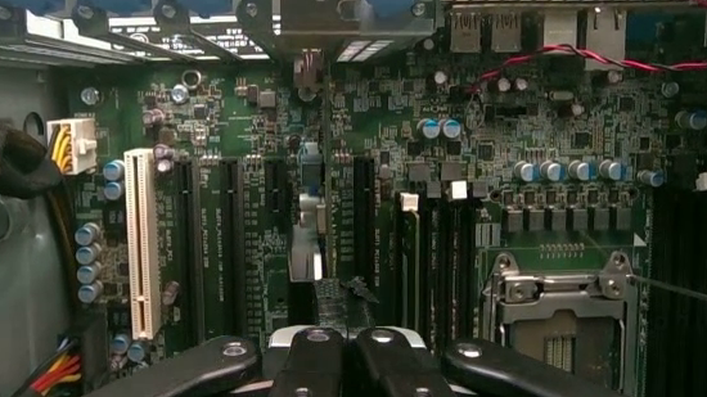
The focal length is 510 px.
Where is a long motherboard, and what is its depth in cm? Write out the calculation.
Location: (473, 206)
Endpoints: (74, 184), (651, 208)
Size in the image = sqrt((651 - 74)**2 + (208 - 184)**2) = 577 px
True size ~ 27.4 cm
Depth = focal length * true size / size in the image = 510 * 27.4 / 577 = 24.2 cm
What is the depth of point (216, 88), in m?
0.233
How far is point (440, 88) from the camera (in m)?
0.233
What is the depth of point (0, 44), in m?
0.135
